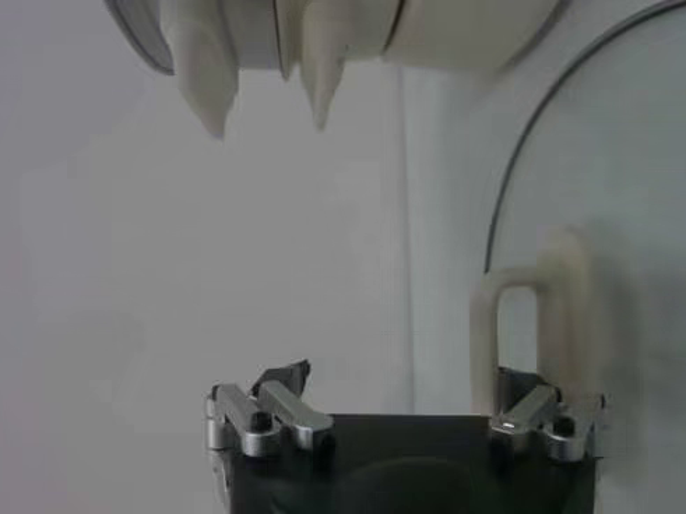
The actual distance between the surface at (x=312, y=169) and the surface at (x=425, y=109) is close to 16 cm.
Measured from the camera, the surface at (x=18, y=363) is 54 cm away.
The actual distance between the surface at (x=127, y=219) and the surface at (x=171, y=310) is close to 12 cm.
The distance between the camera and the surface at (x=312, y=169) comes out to 58 cm.
